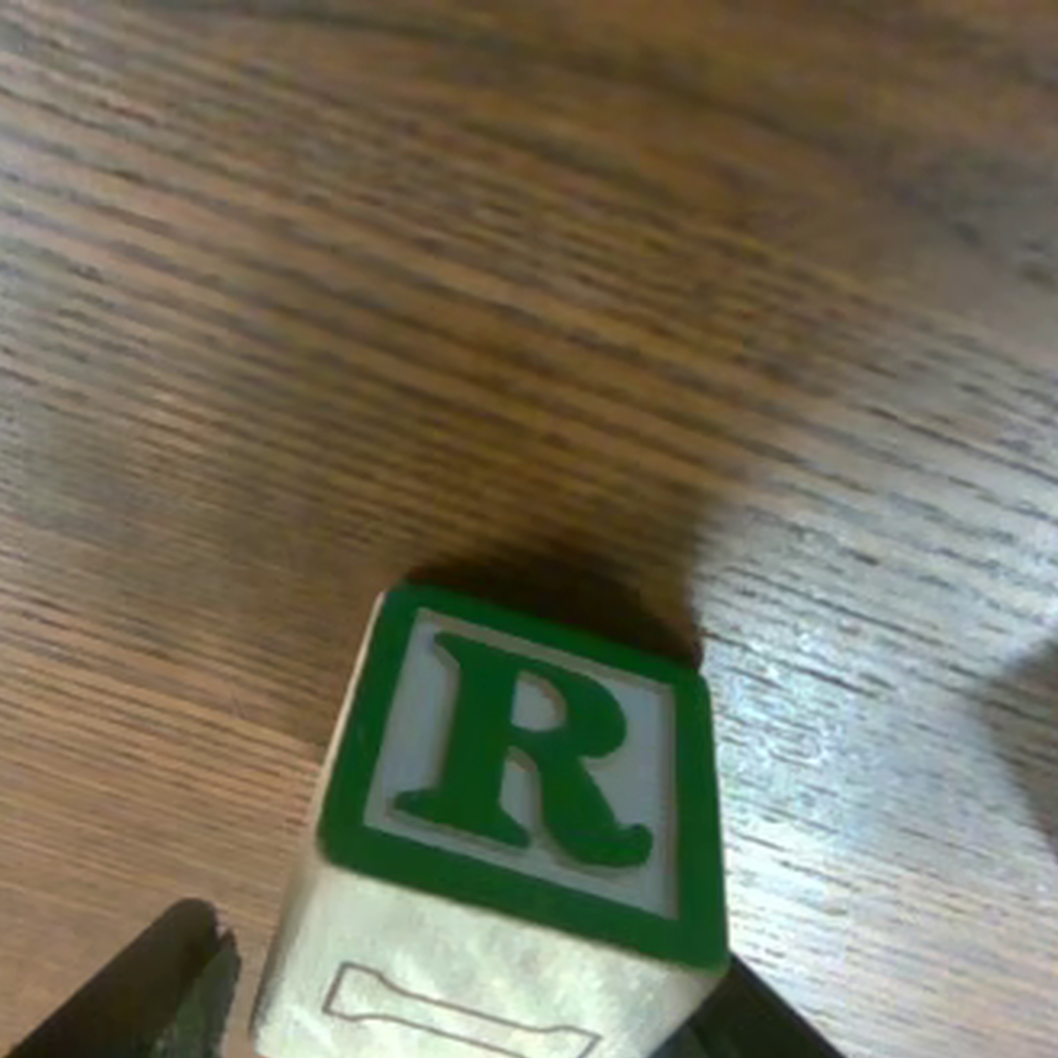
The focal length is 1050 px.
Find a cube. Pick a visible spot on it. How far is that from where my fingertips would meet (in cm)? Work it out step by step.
Where the fingertips would meet: pixel (422, 958), depth ≈ 9.5 cm
Cube: pixel (503, 930), depth ≈ 7.1 cm
Ahead = object depth - fingertip depth = 7.1 - 9.5 = -2.4 cm
Right of the fingertips ≈ 0.6 cm
Down from the fingertips ≈ -1.1 cm
Straight-line distance = √(ahead² + right² + down²) = √((-2.4)² + 0.6² + (-1.1)²) = 2.7 cm
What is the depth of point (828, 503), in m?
0.079
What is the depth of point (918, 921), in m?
0.110
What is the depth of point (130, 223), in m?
0.074
